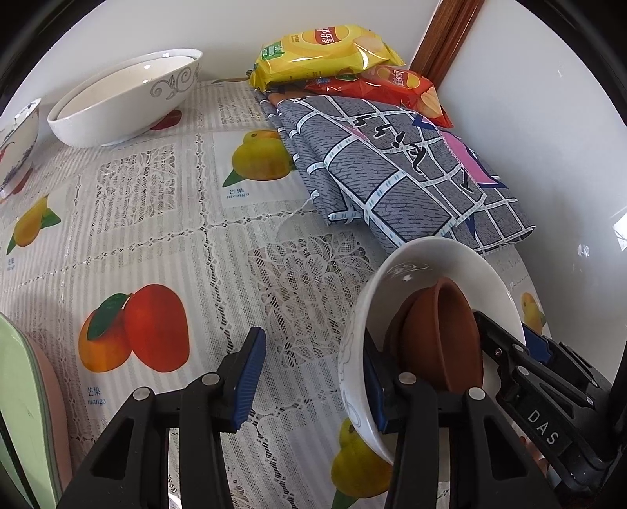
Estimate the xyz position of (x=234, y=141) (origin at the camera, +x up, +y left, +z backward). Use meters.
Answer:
(0.117, 0.066, -0.185)

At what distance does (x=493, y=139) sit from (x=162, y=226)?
51.7 centimetres

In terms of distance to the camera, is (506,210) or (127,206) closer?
(127,206)

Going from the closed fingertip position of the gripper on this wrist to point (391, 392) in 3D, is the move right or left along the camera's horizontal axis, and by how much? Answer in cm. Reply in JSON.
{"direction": "right", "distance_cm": 2.8}

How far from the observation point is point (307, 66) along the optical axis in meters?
0.203

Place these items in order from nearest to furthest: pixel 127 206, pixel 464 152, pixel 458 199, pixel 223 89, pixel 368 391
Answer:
pixel 368 391
pixel 127 206
pixel 458 199
pixel 464 152
pixel 223 89

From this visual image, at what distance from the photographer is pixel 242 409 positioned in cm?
7.1

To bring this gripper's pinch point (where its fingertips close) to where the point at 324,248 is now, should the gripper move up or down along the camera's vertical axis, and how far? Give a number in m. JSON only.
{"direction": "up", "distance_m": 0.051}

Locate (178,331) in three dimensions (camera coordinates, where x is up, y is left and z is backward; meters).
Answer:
(-0.033, 0.073, -0.118)

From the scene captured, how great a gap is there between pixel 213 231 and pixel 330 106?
151 millimetres

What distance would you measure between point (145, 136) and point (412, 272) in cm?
26.9

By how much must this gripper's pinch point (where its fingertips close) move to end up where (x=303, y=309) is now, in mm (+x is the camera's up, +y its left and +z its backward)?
(13, 4, -10)

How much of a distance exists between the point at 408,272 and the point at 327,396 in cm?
8.1

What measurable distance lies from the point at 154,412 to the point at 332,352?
99mm

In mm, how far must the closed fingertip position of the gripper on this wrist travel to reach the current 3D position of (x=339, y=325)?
22

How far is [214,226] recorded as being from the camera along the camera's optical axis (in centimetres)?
15.0

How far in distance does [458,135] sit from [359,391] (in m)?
0.520

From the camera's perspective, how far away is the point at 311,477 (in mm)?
98

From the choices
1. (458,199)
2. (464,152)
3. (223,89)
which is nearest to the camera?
(458,199)

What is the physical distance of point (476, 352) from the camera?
10.6 cm

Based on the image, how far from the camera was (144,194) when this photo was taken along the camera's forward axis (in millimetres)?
148

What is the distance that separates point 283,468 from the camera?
9.8 cm

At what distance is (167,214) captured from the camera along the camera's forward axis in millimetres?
146

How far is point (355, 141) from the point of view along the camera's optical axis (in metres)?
0.142

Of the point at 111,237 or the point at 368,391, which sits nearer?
the point at 368,391

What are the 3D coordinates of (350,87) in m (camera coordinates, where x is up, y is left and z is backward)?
(0.237, -0.053, -0.238)

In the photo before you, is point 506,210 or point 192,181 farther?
point 506,210
